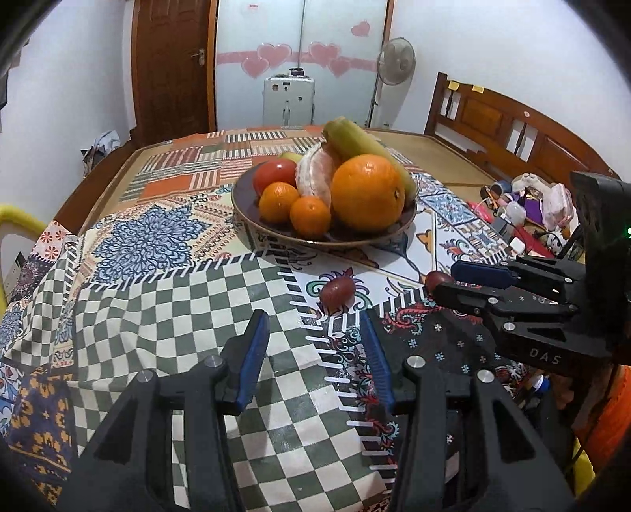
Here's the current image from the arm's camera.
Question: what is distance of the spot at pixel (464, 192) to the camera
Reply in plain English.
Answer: From the lens, the spot at pixel (464, 192) is about 32.1 inches away.

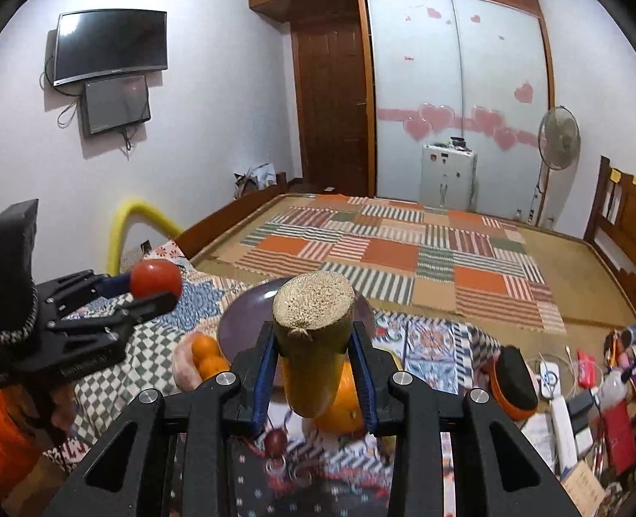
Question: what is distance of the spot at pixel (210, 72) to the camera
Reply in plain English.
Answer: From the lens, the spot at pixel (210, 72) is about 55.6 inches away.

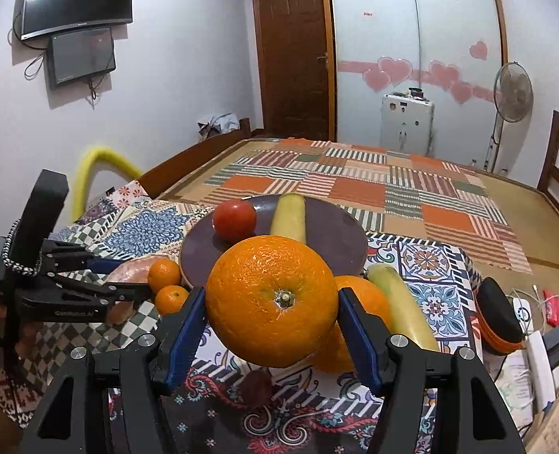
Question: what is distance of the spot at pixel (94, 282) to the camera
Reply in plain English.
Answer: From the lens, the spot at pixel (94, 282) is about 9.0 inches away.

